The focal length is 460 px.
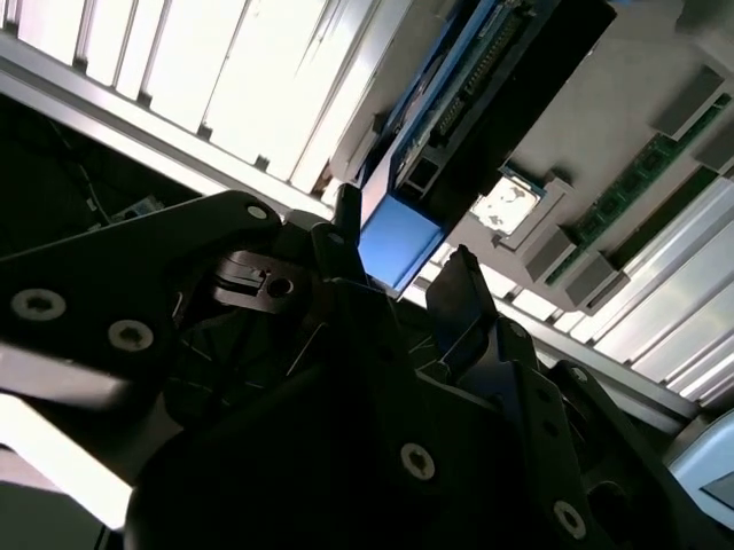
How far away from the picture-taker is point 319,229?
0.118 metres

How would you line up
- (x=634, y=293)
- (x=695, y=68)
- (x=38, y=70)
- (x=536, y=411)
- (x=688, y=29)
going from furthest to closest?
1. (x=634, y=293)
2. (x=38, y=70)
3. (x=695, y=68)
4. (x=688, y=29)
5. (x=536, y=411)

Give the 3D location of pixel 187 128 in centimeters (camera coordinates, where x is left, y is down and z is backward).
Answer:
(11.1, -9.0, -28.3)

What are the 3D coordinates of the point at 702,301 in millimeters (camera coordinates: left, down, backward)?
(-246, 21, -327)

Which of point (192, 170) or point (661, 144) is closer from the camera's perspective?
point (661, 144)

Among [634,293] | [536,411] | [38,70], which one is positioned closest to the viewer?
[536,411]

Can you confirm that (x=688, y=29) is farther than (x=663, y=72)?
No

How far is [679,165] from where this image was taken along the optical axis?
269 millimetres

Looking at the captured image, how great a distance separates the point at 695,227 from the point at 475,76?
26.3cm

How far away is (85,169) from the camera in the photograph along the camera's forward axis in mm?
1169

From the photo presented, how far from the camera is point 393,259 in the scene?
0.464ft

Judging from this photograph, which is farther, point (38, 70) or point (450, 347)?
point (38, 70)

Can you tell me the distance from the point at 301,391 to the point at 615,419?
7.6cm

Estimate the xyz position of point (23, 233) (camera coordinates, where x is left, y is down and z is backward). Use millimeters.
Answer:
(967, -112, -1269)

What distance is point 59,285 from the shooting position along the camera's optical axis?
0.067 m

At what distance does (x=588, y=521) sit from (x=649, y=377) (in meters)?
0.358

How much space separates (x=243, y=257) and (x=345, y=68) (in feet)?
0.648

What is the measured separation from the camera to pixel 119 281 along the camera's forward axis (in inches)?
2.86

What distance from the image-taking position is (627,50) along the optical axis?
24.1 cm

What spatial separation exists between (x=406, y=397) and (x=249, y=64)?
9.71 inches

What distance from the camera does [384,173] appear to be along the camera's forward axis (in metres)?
0.151

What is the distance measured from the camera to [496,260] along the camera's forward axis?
1.007 ft

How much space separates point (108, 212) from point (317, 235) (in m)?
1.317
